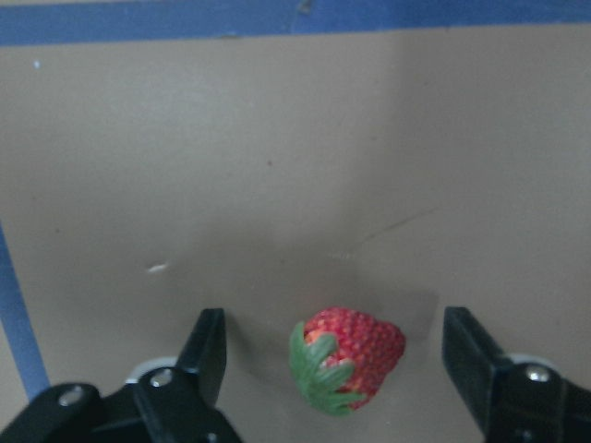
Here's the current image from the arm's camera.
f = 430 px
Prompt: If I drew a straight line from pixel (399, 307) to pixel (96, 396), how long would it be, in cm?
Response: They're about 9.4cm apart.

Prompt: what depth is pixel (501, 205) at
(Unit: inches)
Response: Somewhere near 5.3in.

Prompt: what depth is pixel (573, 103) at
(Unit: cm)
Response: That's 12.4cm.

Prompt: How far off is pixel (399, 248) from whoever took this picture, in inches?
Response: 5.5in or so.

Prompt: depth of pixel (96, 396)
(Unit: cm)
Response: Depth: 10.1cm.

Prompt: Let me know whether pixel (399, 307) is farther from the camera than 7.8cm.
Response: Yes.

